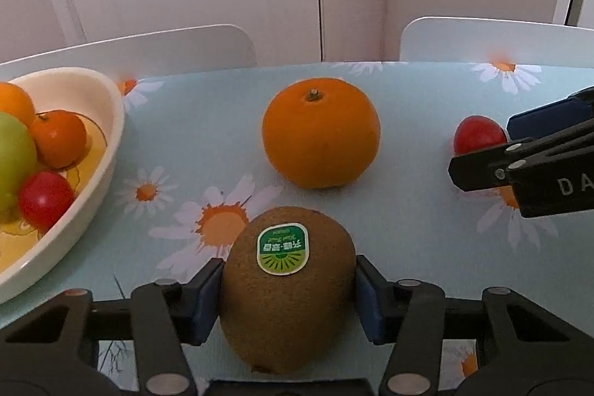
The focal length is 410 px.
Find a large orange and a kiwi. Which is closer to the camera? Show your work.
Large orange: pixel (321, 129), depth ~ 18.4 cm
Kiwi: pixel (282, 312), depth ~ 12.4 cm
Comparison: 12.4 < 18.4
Closer: kiwi
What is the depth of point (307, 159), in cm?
18.8
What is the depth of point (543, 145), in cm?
12.9
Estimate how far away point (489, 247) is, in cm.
17.6
